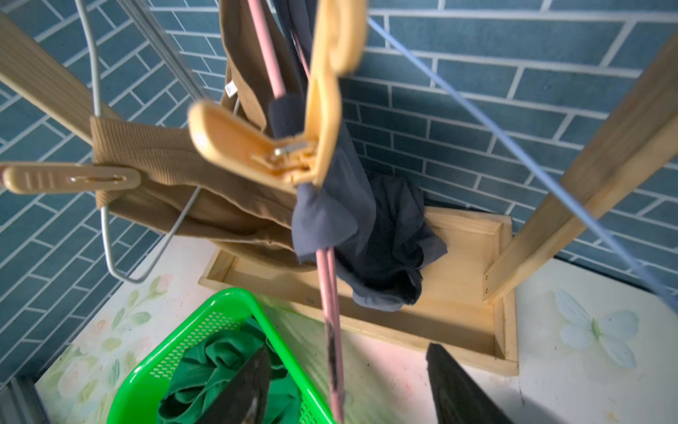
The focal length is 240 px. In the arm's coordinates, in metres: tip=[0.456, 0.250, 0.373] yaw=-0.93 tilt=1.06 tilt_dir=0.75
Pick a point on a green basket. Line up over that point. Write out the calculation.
Green basket: pixel (231, 305)
Where the gripper would land: (383, 380)
Offset right in the picture ≈ -0.256 m
Offset up in the picture ≈ 0.103 m
Picture right, in the arm's axes = (cos(yaw), sin(yaw)) = (cos(-0.93), sin(-0.93)) = (0.598, -0.802)
Picture up, in the arm's axes = (-sin(yaw), cos(yaw)) = (0.802, 0.598)
Move = offset right × picture right + offset up × picture up = -0.256 × (0.598, -0.802) + 0.103 × (0.802, 0.598) = (-0.070, 0.267) m
New position = tip + move = (0.456, 0.250) + (-0.070, 0.267) = (0.386, 0.517) m
Distance to move = √((-0.070)² + 0.267²) = 0.276 m
Lined up before the move (within 0.02 m)? 0.276 ≥ 0.02, so no
